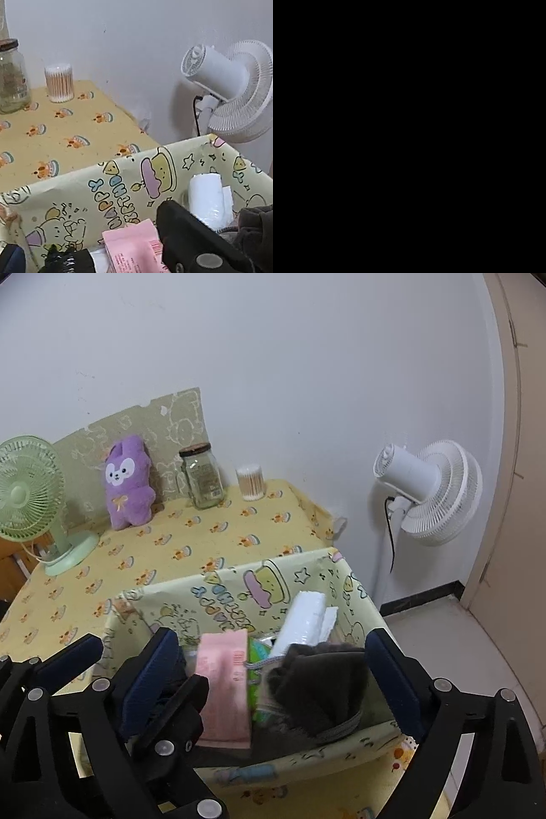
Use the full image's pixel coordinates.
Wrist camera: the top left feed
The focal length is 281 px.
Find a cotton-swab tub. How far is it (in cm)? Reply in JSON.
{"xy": [59, 82], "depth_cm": 53.7}
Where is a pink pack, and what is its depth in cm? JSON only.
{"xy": [141, 269], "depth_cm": 17.9}
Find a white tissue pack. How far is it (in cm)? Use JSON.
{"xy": [207, 197], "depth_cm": 20.1}
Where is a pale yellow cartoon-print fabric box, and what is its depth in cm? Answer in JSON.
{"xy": [84, 189], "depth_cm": 20.2}
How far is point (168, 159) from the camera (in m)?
0.23
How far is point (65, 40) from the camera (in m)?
0.60
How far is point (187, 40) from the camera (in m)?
0.71
